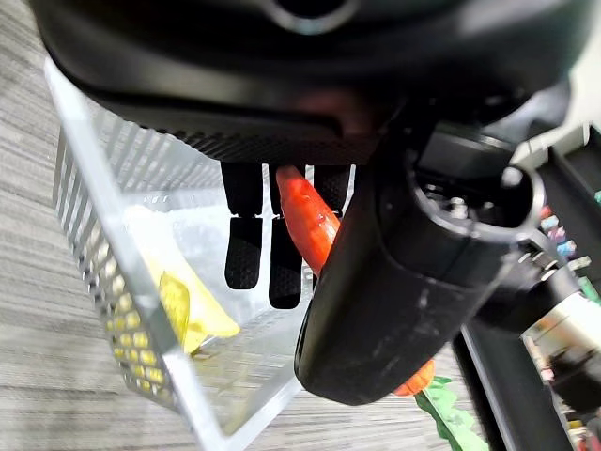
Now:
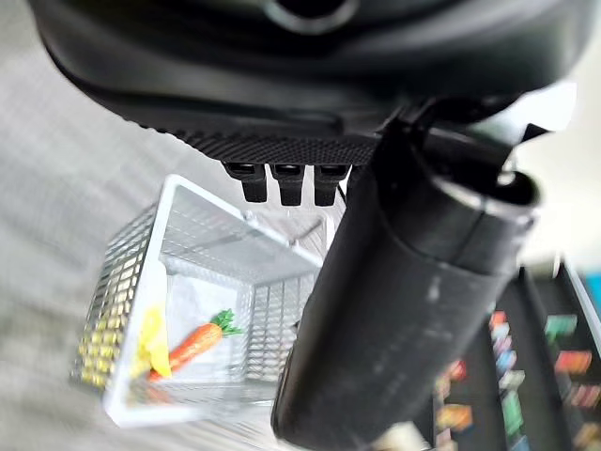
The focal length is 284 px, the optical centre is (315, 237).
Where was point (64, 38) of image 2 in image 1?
on the gripper
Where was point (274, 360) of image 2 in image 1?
hidden
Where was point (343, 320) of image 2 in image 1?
on the gripper
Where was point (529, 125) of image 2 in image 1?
on the gripper
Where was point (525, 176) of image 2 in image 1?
on the gripper
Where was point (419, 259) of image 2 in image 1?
on the gripper
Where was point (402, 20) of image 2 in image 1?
on the gripper
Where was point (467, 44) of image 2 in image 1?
on the gripper
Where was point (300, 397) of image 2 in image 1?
on the gripper
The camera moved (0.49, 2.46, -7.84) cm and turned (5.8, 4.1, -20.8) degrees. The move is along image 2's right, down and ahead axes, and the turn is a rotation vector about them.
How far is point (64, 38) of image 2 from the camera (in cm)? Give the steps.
In image 1: it moves with the camera, so can't triangulate
Depth ≈ 4.1 cm
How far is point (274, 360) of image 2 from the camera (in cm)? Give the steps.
In image 1: hidden, so can't triangulate
Depth ≈ 57.0 cm
